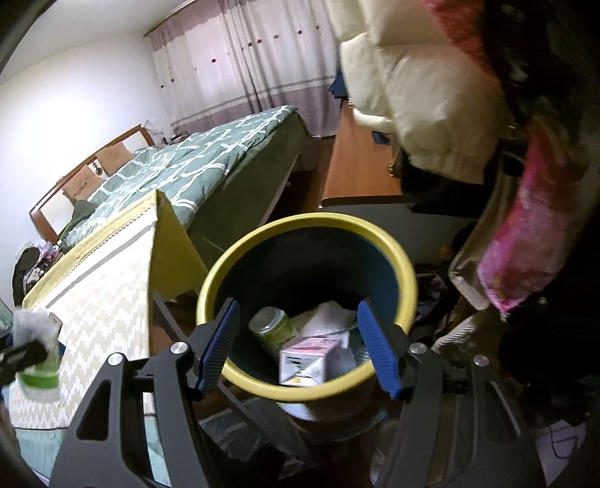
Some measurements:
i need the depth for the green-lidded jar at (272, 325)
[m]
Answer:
0.30
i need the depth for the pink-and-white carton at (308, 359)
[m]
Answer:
0.22
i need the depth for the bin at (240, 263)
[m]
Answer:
0.31
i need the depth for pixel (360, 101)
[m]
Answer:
0.26
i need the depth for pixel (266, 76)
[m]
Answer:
2.34
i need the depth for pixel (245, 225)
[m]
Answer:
1.07
